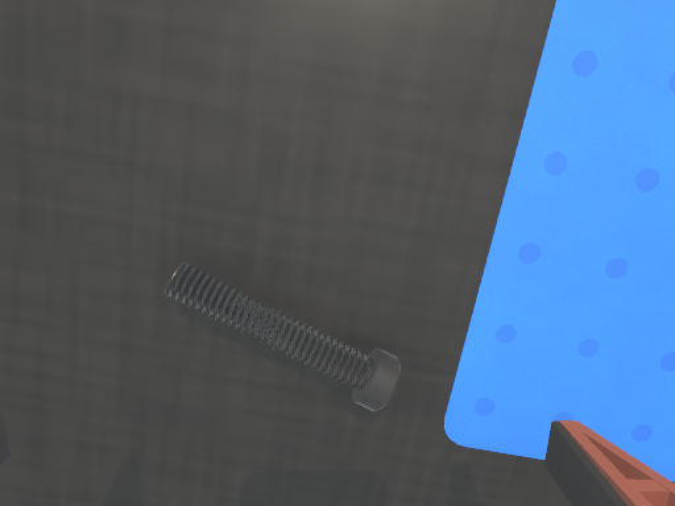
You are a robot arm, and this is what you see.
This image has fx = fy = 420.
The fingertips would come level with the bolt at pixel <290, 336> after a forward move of 4.6 centimeters.
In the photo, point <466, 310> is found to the right of the gripper.
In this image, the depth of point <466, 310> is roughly 13.8 centimeters.
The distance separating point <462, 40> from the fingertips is 11.3 centimeters.
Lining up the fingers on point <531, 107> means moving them 6.8 centimeters right and 6.7 centimeters up.
